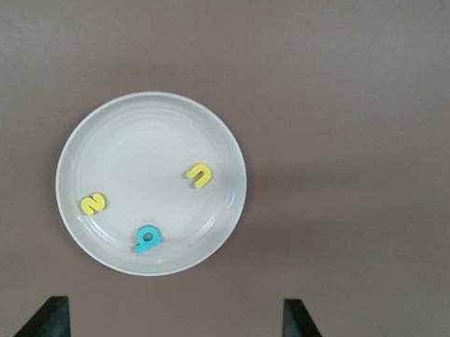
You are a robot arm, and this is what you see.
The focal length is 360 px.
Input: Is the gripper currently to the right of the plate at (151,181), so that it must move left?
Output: yes
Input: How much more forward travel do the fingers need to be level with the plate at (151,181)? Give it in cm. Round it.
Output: 24cm ahead.
